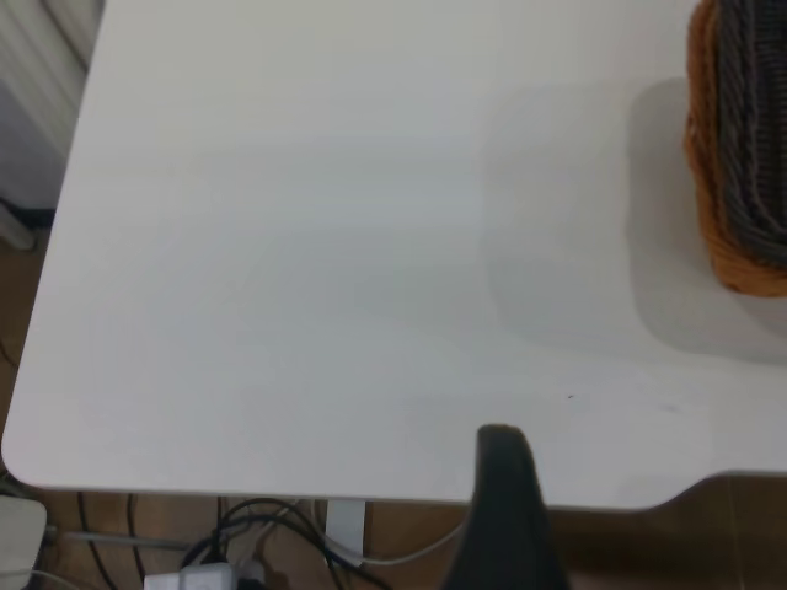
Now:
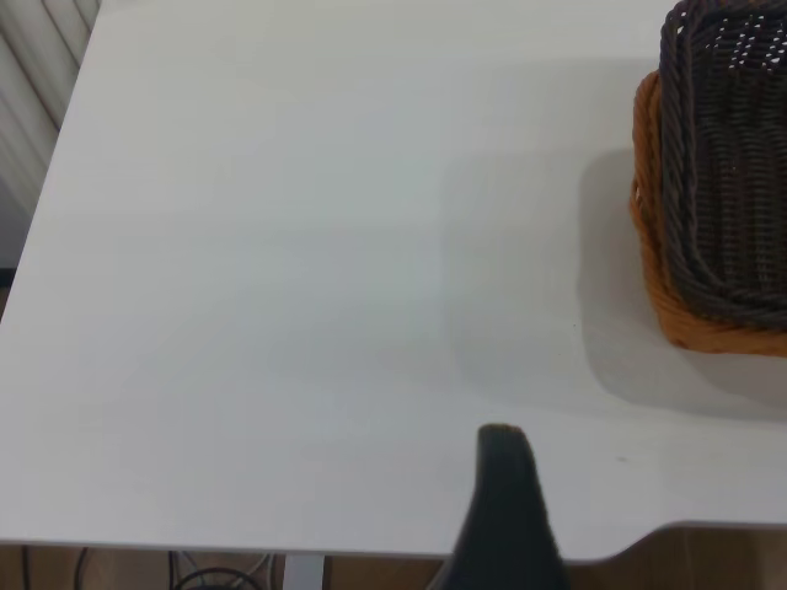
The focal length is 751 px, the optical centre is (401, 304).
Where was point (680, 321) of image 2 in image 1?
[735, 266]
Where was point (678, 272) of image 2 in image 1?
[735, 216]
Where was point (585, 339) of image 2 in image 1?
[633, 284]
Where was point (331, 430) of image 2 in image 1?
[372, 380]
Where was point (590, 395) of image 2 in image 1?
[637, 341]
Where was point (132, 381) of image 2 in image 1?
[173, 331]
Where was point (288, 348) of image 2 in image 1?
[326, 297]
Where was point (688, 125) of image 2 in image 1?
[748, 56]
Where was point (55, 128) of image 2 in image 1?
[81, 67]
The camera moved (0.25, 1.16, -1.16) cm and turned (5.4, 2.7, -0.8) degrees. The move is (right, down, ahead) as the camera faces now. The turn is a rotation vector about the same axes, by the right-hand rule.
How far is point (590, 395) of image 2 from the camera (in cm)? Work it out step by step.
Same point in image 1: (637, 341)
Lens distortion: small
With the camera's turn undone = (637, 341) rotated by (-5.4, -2.7, 0.8) degrees = (600, 415)
Shift in y = 415 − 395 = 20 px
Pixels from centre = 415 − 304 = 111 px
Depth = (focal length × move down − pixels from centre × move ahead) ÷ shift = (751 × 1.16 − 111 × (-1.16)) ÷ 20 = (871.16 − (-128.76)) ÷ 20 = 999.92 ÷ 20 = 50.0 cm
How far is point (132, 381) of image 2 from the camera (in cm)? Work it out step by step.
Same point in image 1: (173, 331)
Lens distortion: small
With the camera's turn undone = (173, 331) rotated by (-5.4, -2.7, 0.8) degrees = (131, 400)
Shift in y = 400 − 381 = 19 px
Pixels from centre = 400 − 304 = 96 px
Depth = (focal length × move down − pixels from centre × move ahead) ÷ shift = (751 × 1.16 − 96 × (-1.16)) ÷ 19 = (871.16 − (-111.36)) ÷ 19 = 982.52 ÷ 19 = 51.7 cm
